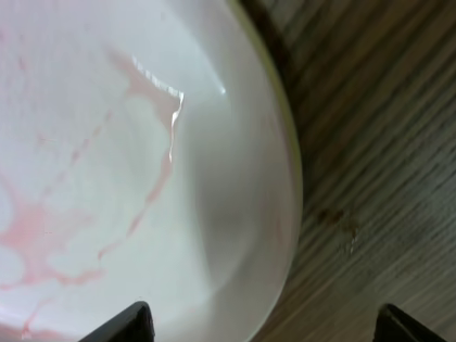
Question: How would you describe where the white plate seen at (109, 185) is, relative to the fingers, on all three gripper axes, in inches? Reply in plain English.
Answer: 2.2 inches to the left, 0.8 inches up and 1.8 inches forward, gripper frame.

